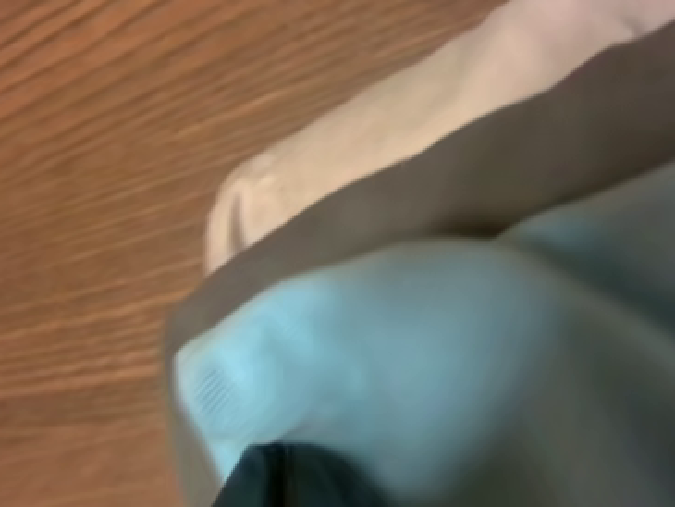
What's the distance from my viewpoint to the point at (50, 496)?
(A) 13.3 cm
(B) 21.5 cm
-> (B)
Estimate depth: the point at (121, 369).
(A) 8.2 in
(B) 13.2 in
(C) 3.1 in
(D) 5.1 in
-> (A)
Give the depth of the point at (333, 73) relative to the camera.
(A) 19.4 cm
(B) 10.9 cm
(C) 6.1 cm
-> (A)
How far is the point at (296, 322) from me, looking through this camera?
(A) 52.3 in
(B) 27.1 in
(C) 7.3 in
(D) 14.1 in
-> (C)
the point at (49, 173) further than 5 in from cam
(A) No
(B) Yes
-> (B)
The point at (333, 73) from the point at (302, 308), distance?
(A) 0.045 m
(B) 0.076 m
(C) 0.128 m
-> (B)
